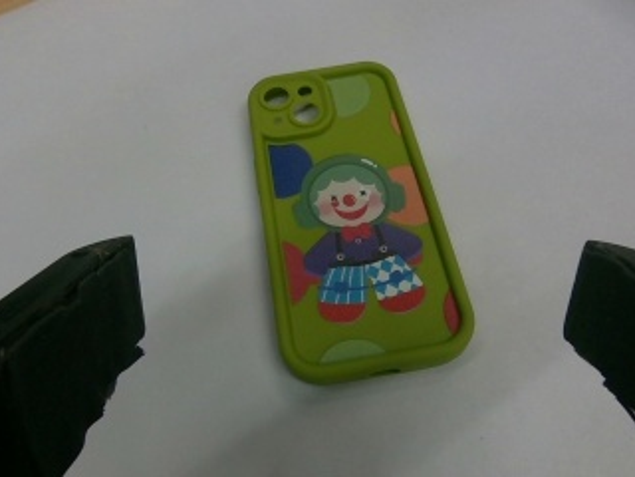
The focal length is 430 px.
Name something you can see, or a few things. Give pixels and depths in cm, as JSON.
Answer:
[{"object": "case", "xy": [360, 225], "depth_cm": 18.3}]

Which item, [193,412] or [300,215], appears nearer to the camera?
[193,412]

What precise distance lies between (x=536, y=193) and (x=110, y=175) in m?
0.20

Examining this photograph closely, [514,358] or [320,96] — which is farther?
[320,96]

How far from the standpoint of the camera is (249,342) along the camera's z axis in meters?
0.18

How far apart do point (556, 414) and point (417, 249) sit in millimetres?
79

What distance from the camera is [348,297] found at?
0.17 metres

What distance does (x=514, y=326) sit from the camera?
173mm

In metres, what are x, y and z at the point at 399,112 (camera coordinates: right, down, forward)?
(0.039, -0.060, 0.207)

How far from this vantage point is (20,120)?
233 mm

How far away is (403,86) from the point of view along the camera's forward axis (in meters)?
0.23

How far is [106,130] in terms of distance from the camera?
0.23 meters

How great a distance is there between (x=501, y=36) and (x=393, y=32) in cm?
5.9

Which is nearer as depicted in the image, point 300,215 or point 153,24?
point 300,215

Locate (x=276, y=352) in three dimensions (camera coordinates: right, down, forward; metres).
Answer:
(-0.016, 0.046, 0.173)

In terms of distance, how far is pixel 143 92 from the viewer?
236 mm

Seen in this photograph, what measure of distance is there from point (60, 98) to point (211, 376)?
18.0 cm

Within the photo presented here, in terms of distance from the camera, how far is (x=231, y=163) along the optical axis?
0.698 ft
